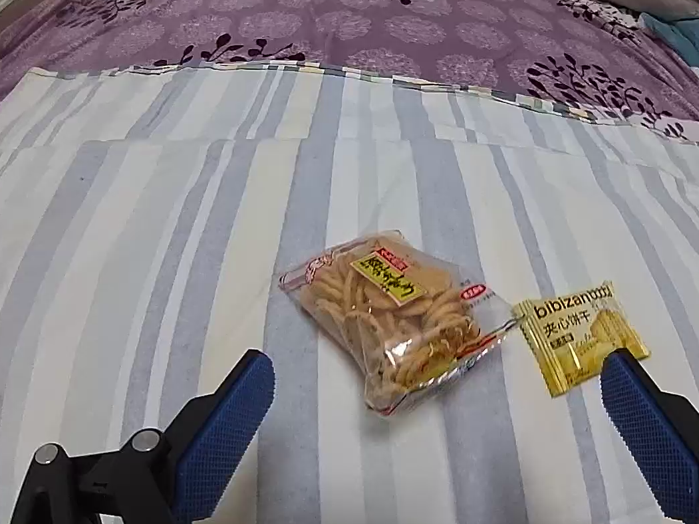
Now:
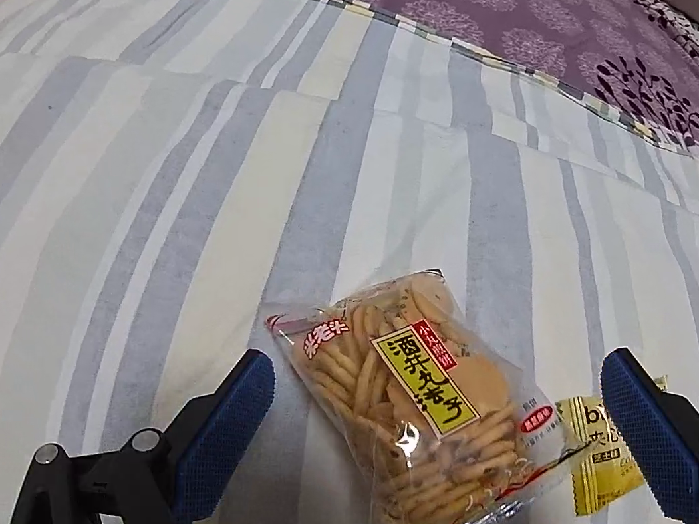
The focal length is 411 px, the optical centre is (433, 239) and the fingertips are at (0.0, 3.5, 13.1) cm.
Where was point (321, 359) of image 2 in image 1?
[318, 286]
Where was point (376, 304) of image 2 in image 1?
[354, 253]
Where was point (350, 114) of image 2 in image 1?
[318, 145]
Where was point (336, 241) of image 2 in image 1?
[321, 228]
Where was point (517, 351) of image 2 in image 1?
[465, 266]
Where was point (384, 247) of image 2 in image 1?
[357, 227]
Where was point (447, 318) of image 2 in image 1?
[404, 249]
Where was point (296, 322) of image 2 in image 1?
[300, 278]
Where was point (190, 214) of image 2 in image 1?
[212, 229]
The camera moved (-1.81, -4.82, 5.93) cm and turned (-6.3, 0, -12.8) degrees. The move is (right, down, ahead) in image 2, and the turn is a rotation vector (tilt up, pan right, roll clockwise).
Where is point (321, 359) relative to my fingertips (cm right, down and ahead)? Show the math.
Match in image 1: (318, 286)
Lens distortion: small
Corrected for the turn = (318, 286) rotated by (6.3, 0, 12.8) degrees = (316, 214)
Shift in y = 214 - 359 = -145 px
Pixels from centre = 214 - 239 = -25 px
Depth = (focal length * move down - pixels from centre * move ahead) / shift = (411 * (-4.82) - (-25) * 5.93) / (-145) = (-1981.02 - (-148.25)) / (-145) = -1832.77 / (-145) = 12.6 cm
Right of the camera ~ -3.6 cm
Down from the camera ~ 3.9 cm
Offset = (right, down, depth) - fingertips = (-3.6, 3.9, 12.6) - (0.0, 3.5, 13.1) = (-3.6, 0.4, -0.5) cm
Between the fingers? maybe
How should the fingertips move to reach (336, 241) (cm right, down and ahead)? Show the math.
Match in image 1: (321, 228)
Lens distortion: small
Corrected for the turn = (321, 228) rotated by (6.3, 0, 12.8) degrees = (330, 158)
Shift in y = 158 - 241 = -83 px
Pixels from centre = 158 - 239 = -81 px
Depth = (focal length * move down - pixels from centre * move ahead) / shift = (411 * (-4.82) - (-81) * 5.93) / (-83) = (-1981.02 - (-480.33)) / (-83) = -1500.69 / (-83) = 18.1 cm
Right of the camera = (x - centre x) * depth / focal length = (336 - 433) * 18.1 / 411 = -4.3 cm
Down from the camera = (y - centre y) * depth / focal length = (241 - 239) * 18.1 / 411 = 0.1 cm
Offset = (right, down, depth) - fingertips = (-4.3, 0.1, 18.1) - (0.0, 3.5, 13.1) = (-4.3, -3.4, 5.0) cm
Between the fingers? no
